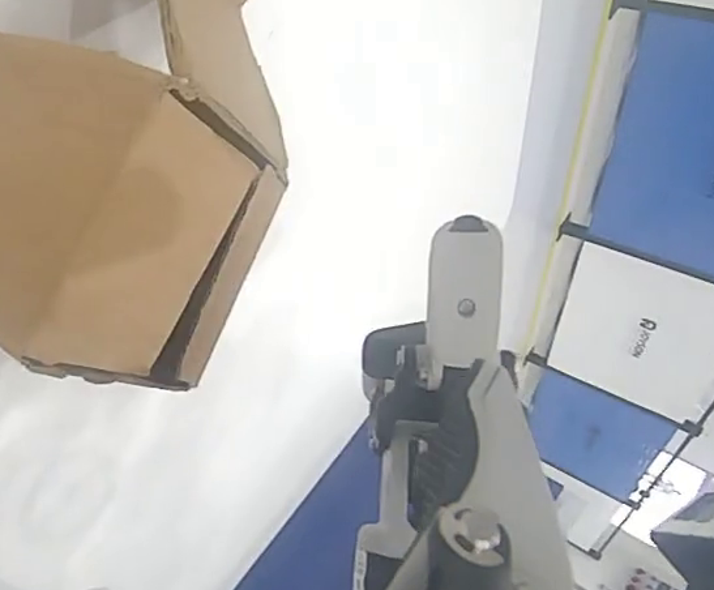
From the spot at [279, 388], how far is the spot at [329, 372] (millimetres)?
79 mm.

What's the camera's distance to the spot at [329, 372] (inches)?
21.6 in.

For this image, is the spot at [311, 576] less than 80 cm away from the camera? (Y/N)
Y.

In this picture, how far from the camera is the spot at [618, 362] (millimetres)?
4498 mm.

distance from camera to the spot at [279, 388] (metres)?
0.478 m.

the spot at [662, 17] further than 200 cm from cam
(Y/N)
Y.

